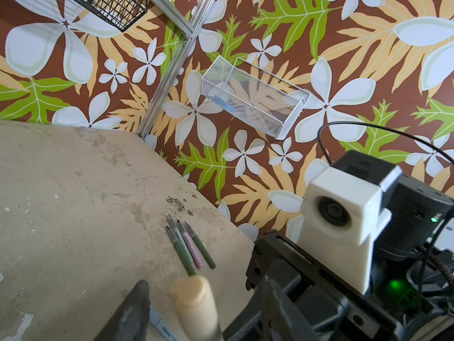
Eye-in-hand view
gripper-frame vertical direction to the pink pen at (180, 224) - Down.
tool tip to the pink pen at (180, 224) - 17 in.
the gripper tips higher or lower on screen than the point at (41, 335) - Higher.
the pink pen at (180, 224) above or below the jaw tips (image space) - Above.
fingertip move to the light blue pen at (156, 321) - Left by 3 in, down by 9 in, forward by 5 in.
